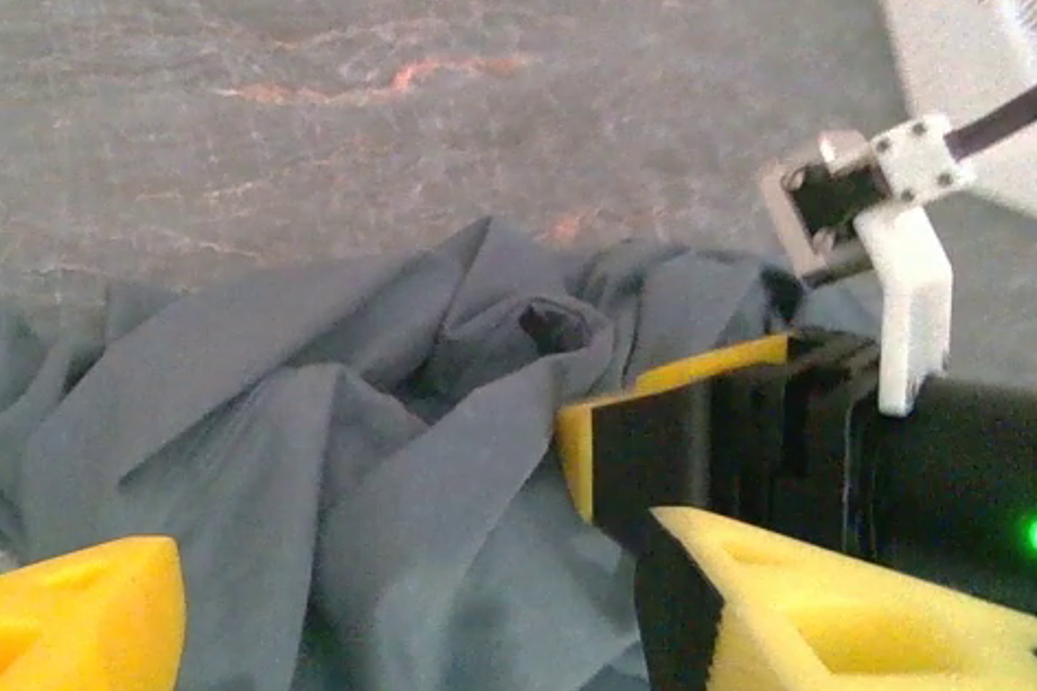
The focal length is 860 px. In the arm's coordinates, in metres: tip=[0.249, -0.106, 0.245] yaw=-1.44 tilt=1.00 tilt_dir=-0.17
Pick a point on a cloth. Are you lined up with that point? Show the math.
Cloth: at (332, 426)
Where the gripper would land if lowered straight down: (123, 645)
Offset right in the image ≈ 0.043 m
Offset up in the image ≈ 0.059 m
Image right, in the arm's axes = (cos(yaw), sin(yaw)) = (cos(-1.44), sin(-1.44)) = (0.130, -0.991)
Image up, in the arm's axes = (-sin(yaw), cos(yaw)) = (0.991, 0.130)
Move = offset right × image right + offset up × image up = 0.043 × (0.130, -0.991) + 0.059 × (0.991, 0.130) = (0.064, -0.035) m
New position = tip + move = (0.249, -0.106) + (0.064, -0.035) = (0.313, -0.141) m
Distance to move = √(0.064² + (-0.035)²) = 0.073 m
Lined up (within 0.02 m)? 0.073 ≥ 0.02, so no
